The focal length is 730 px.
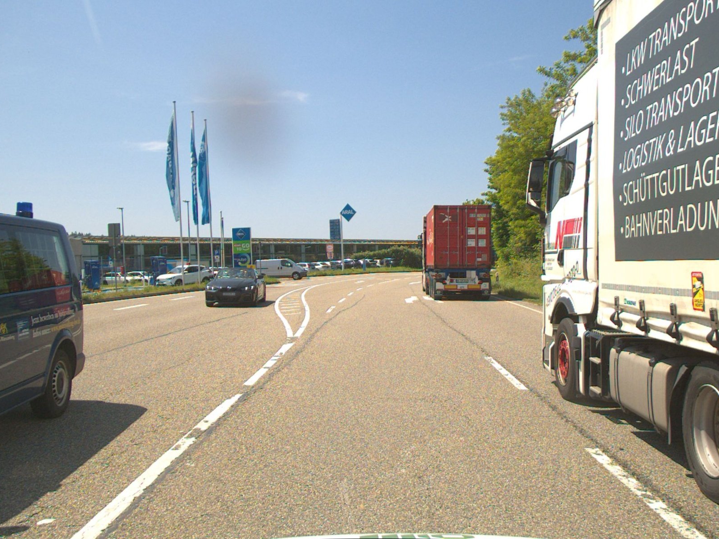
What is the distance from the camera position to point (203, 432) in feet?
21.7

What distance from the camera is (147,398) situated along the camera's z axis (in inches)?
327

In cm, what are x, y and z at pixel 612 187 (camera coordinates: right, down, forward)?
(244, -75, 694)

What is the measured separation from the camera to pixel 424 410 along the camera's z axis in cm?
776

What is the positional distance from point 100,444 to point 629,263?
4.72 m

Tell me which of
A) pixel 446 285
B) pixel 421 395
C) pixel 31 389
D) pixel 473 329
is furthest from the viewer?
pixel 446 285

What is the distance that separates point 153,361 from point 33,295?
4938 millimetres

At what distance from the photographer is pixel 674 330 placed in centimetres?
535

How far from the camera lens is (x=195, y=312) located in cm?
2328

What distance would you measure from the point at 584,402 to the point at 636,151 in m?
2.72

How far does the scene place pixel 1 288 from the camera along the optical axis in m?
6.03

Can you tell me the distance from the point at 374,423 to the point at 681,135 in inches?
147

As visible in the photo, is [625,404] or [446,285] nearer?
[625,404]

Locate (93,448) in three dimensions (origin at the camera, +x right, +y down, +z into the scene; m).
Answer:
(-2.19, 1.41, 6.04)

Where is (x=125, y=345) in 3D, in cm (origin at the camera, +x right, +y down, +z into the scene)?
(-443, 136, 1383)

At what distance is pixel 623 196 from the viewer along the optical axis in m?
6.41

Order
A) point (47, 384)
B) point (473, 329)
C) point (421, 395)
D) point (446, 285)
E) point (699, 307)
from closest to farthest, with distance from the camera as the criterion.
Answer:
point (699, 307)
point (47, 384)
point (421, 395)
point (473, 329)
point (446, 285)

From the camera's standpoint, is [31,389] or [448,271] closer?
[31,389]

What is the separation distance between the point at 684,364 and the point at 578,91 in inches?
154

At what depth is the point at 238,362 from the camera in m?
11.5

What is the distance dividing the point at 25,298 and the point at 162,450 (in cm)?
186

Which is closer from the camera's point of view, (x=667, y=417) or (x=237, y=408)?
(x=667, y=417)

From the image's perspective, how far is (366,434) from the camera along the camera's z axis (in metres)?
6.68
